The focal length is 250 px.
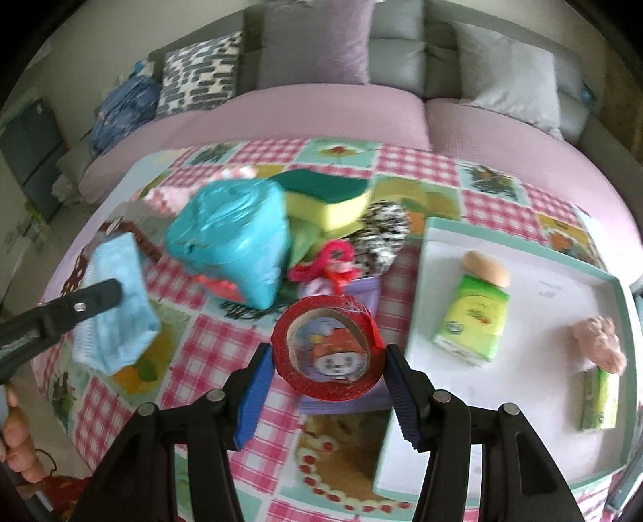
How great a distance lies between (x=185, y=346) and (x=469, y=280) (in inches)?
10.13

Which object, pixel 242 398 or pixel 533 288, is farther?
pixel 533 288

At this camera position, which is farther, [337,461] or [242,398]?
[337,461]

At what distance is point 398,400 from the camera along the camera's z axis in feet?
0.295

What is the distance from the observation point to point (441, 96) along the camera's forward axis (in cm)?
63.4

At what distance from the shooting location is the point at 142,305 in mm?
127

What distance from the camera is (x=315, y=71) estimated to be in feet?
1.958

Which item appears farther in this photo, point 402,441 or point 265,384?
point 402,441

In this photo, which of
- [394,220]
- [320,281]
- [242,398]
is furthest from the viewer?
[394,220]

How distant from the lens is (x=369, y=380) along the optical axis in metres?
0.106

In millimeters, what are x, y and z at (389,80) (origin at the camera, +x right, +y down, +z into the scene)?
(230, -732, 646)

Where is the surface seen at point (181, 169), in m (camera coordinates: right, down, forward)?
(-0.277, -0.220, 0.381)

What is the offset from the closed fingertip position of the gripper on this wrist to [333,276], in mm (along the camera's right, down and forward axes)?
(4, -42, 43)

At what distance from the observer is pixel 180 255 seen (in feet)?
0.491

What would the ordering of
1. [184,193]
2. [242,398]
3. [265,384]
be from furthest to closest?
1. [184,193]
2. [265,384]
3. [242,398]

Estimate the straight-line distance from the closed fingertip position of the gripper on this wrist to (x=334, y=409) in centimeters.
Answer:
5.5

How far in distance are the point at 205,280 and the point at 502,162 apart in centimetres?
52.2

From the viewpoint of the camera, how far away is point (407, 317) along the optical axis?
197mm

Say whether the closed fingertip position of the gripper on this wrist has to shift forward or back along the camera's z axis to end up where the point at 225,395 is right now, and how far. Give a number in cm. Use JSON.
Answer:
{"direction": "back", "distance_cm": 5.3}

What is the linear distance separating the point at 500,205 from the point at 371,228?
0.687 ft

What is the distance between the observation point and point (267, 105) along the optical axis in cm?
54.6

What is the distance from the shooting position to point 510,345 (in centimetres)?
16.4

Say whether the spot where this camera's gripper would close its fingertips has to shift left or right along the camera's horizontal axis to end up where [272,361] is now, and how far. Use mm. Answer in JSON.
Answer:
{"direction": "left", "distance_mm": 27}

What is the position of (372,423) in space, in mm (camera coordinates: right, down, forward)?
(33, 100, 155)

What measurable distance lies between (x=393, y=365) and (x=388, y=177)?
0.272m

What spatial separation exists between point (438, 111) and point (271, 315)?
731 millimetres

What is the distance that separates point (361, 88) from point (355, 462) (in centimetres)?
86.6
